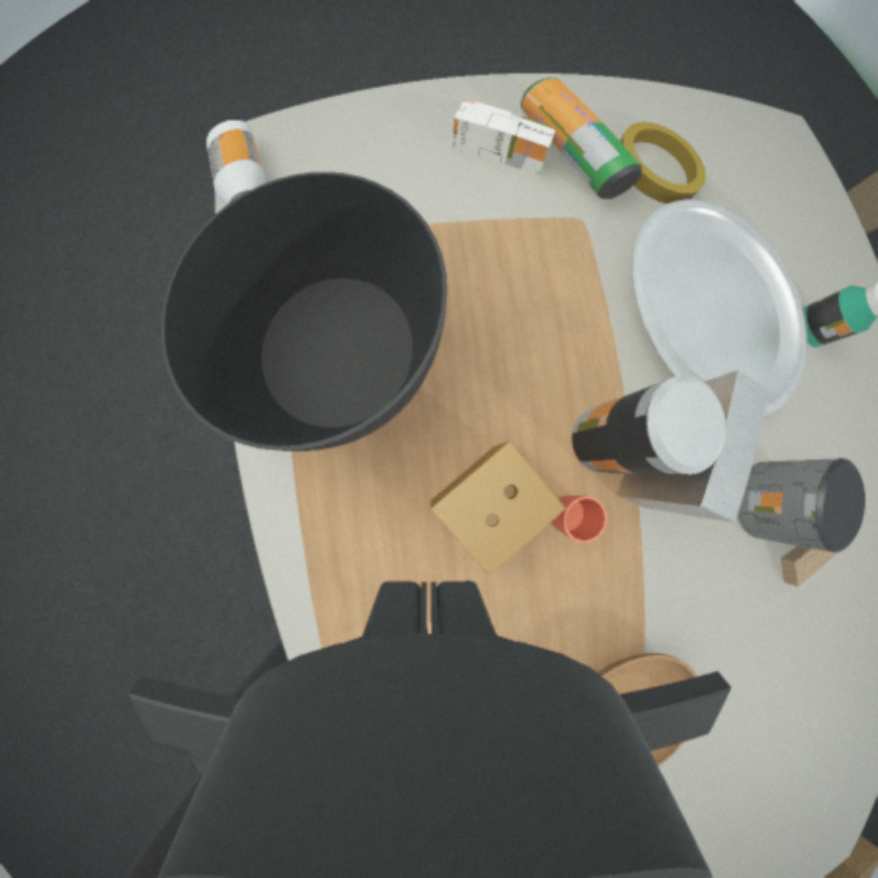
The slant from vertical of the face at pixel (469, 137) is 0°.
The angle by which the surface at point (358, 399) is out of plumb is 90°.
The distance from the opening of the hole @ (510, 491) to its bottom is 1.3 centimeters.
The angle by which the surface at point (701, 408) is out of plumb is 90°.
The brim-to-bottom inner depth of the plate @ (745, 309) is 1.8 centimeters.
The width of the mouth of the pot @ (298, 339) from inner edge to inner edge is 16.3 centimeters.
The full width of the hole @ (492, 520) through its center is 0.8 centimeters.
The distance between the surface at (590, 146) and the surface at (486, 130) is 9.3 centimeters.
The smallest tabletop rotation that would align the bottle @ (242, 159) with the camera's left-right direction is 68°.
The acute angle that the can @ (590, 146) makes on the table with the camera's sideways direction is 60°.
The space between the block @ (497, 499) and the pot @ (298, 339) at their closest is 5.6 centimeters.
